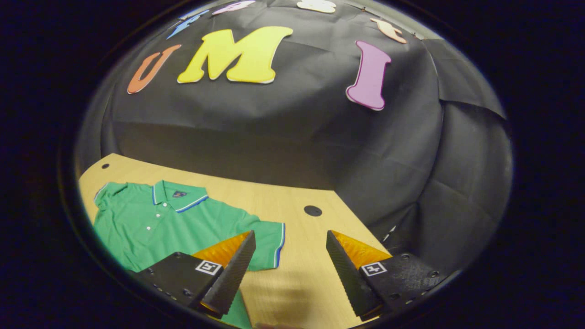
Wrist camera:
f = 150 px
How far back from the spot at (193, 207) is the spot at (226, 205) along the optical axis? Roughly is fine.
5 centimetres.
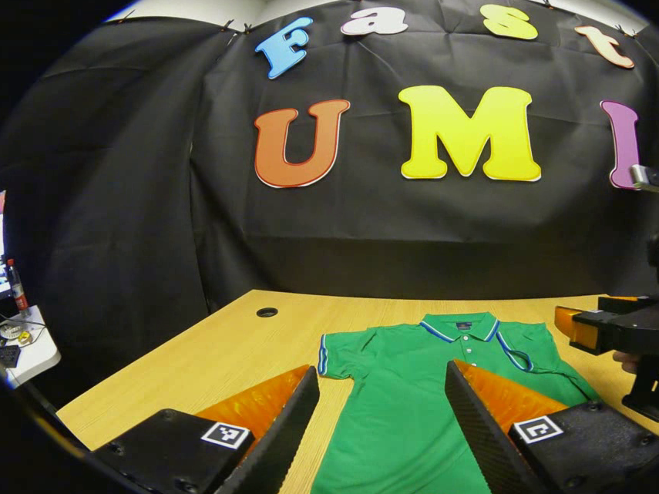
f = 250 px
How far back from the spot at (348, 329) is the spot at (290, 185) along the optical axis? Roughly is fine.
16 centimetres.
